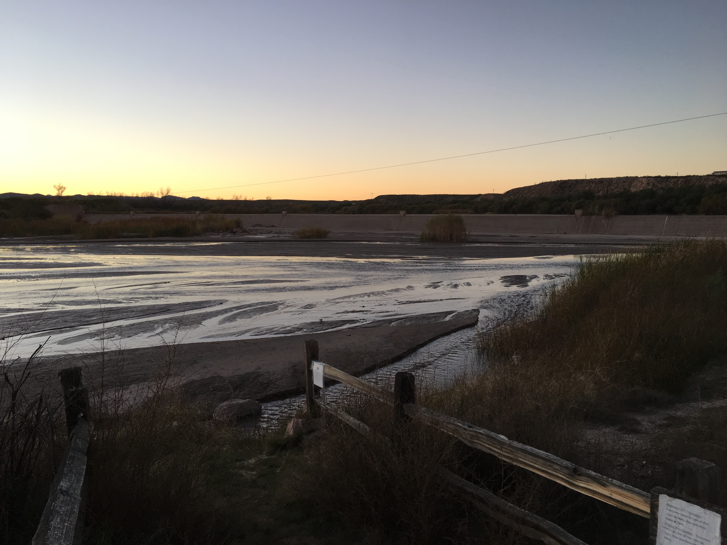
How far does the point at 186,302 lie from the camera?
13945 millimetres

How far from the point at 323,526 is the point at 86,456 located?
5.79 feet

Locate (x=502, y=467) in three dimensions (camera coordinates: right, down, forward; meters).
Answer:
(0.99, 1.39, 4.02)

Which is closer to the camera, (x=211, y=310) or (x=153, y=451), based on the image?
(x=153, y=451)

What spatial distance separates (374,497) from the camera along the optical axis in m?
4.07

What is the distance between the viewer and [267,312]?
13.1 metres

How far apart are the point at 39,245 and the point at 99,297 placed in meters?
24.8

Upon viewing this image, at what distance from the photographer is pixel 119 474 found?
3.89m

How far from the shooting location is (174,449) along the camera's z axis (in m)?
4.72

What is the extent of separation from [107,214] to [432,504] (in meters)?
70.7

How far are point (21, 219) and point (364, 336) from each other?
4769 centimetres

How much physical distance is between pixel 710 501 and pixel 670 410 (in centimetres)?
453

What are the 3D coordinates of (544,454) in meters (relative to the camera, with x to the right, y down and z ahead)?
(1.08, 1.08, 3.36)

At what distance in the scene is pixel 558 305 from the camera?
36.2ft

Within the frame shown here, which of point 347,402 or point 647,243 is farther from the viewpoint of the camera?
point 647,243

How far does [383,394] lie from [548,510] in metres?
1.51

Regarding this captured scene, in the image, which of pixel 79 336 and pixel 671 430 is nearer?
pixel 671 430

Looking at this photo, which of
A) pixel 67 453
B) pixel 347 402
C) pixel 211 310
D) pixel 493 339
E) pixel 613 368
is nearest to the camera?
pixel 67 453

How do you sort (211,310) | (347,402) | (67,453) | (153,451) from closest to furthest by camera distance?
(67,453)
(153,451)
(347,402)
(211,310)

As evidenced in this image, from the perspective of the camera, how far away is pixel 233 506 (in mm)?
4504

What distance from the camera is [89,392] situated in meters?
5.18

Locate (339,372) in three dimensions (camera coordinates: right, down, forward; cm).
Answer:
(-24, 99, 563)

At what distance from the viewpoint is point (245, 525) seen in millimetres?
4273
